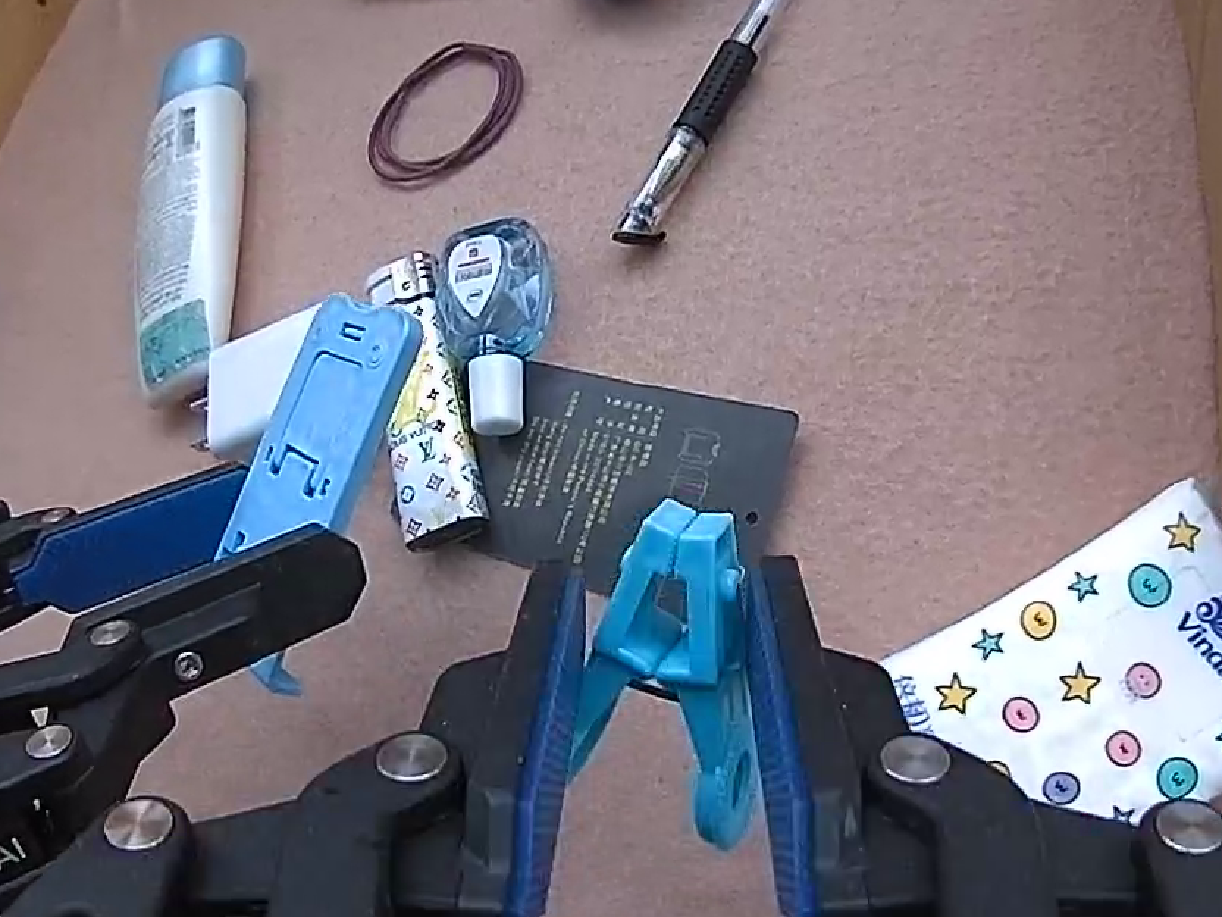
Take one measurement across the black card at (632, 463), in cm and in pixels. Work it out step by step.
True size ≈ 4.9 cm
Opposite edges: (607, 589), (648, 385)
Size in pixels = √((648 - 607)² + (589 - 385)²) = 208 px
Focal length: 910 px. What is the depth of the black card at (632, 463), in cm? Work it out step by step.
Distance = focal length × true size / size in pixels = 910 × 4.9 / 208 = 21.4 cm
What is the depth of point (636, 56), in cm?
26.0
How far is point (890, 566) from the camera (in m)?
0.183
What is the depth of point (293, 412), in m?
0.172
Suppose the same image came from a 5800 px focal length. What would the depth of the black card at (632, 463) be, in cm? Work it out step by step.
Distance = focal length × true size / size in pixels = 5800 × 4.9 / 208 = 136.6 cm
